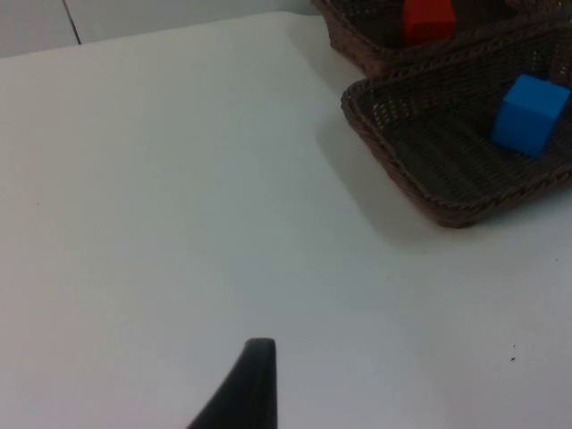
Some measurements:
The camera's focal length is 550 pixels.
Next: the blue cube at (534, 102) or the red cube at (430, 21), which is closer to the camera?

The blue cube.

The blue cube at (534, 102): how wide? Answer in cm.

4.8 centimetres.

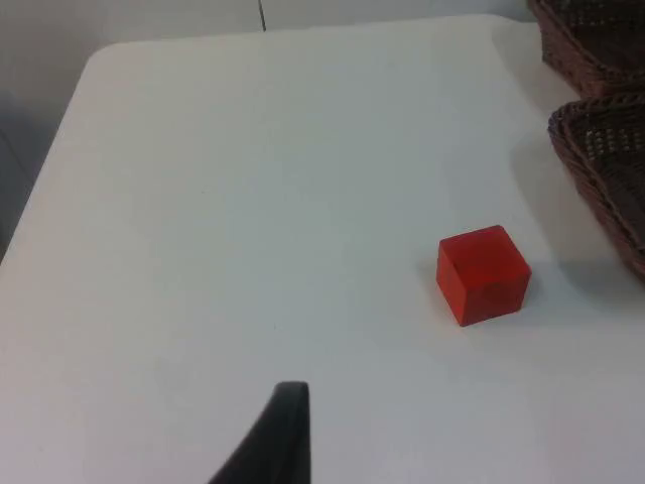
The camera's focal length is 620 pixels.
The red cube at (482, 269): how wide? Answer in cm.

6.9 centimetres.

